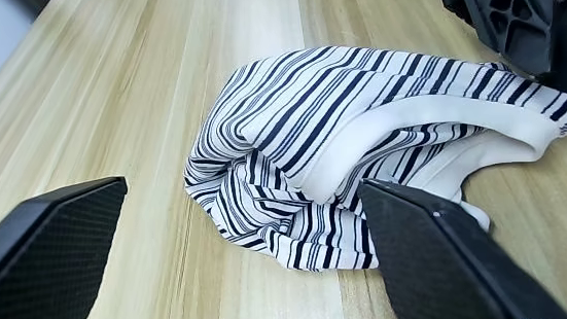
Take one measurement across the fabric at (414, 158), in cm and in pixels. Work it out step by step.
Actual span ≈ 20.2 cm
Edges: (188, 158), (537, 158)
Apparent span = 537 - 188 = 349 px
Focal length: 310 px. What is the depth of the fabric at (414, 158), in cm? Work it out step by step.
Depth = focal length · actual span / apparent span = 310 · 20.2 / 349 = 17.9 cm
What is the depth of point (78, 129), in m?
0.44
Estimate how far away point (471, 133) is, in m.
0.17
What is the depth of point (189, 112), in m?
0.35
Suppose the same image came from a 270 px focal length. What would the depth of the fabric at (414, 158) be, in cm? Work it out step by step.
Depth = focal length · actual span / apparent span = 270 · 20.2 / 349 = 15.6 cm
